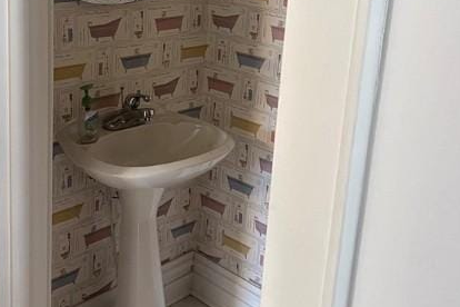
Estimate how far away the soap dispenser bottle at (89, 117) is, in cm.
196.0
